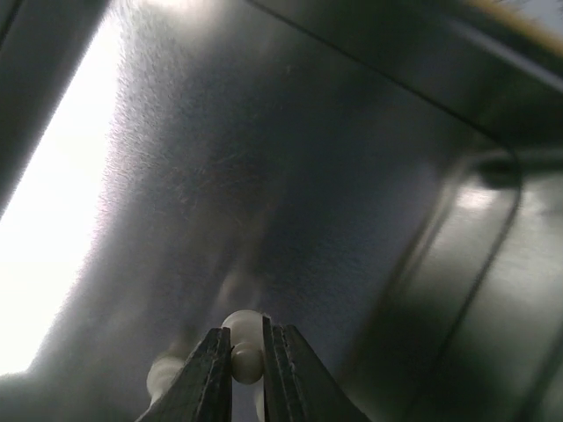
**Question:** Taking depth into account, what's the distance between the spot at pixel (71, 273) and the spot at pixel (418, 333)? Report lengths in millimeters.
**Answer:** About 124mm

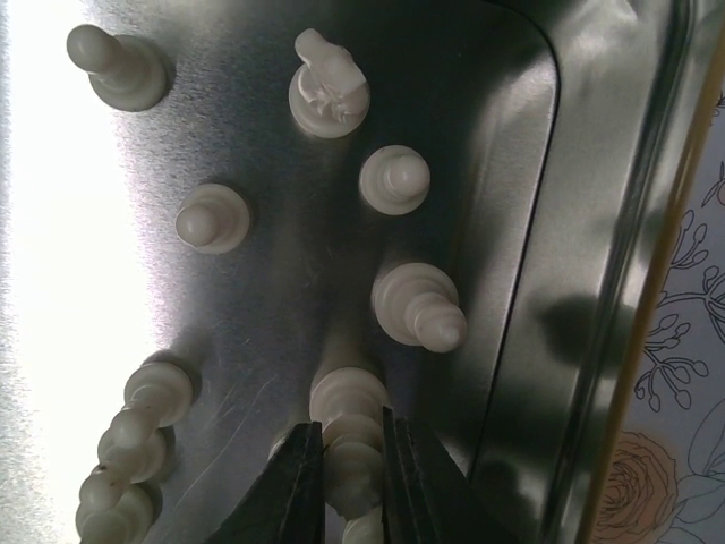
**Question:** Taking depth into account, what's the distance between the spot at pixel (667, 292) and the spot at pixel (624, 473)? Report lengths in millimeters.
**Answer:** About 52mm

